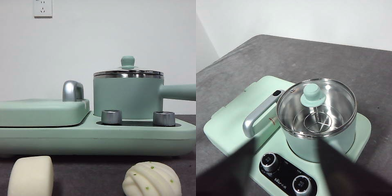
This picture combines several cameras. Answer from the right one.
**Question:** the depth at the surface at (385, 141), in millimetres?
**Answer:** Maybe 439 millimetres.

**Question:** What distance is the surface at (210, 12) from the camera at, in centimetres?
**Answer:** 128.9 centimetres from the camera.

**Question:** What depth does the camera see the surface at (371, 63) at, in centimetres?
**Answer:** About 66.4 centimetres from the camera.

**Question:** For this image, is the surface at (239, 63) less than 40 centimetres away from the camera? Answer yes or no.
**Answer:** No.

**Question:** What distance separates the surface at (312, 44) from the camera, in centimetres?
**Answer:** The surface at (312, 44) sits about 86.2 centimetres away.

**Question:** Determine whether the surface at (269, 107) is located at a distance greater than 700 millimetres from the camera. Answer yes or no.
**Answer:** No.

